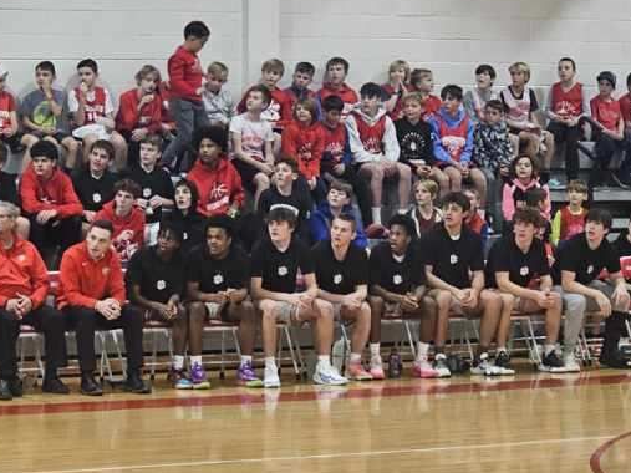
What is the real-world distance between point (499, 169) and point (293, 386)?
4.36m

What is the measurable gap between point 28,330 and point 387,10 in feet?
21.3

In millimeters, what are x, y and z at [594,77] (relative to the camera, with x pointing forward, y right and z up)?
(20015, 2869, 1633)

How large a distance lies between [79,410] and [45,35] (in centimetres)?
583

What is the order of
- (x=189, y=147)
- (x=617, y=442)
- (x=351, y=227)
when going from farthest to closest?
(x=189, y=147), (x=351, y=227), (x=617, y=442)

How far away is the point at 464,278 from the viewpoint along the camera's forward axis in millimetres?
15012

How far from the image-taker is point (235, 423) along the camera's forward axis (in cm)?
1208

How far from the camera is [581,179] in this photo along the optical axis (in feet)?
61.7

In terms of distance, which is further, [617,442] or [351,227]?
[351,227]

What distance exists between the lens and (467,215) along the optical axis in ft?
50.1

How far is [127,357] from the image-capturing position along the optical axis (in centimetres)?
1380

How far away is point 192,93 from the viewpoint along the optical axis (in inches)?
683

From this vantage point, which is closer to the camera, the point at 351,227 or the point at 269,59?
the point at 351,227

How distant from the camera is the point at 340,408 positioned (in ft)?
42.1

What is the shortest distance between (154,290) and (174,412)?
1647 millimetres

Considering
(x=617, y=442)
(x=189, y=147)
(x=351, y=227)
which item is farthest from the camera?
(x=189, y=147)

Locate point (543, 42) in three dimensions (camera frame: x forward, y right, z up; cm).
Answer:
(1989, 233, 198)

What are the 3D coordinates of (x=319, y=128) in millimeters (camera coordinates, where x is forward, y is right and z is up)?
(16828, 33, 928)

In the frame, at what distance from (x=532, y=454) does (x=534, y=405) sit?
2.39m

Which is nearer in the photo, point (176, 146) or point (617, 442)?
point (617, 442)

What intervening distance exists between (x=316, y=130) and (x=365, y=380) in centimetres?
303

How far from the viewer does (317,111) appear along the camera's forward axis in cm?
1733

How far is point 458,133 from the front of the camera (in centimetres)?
1772
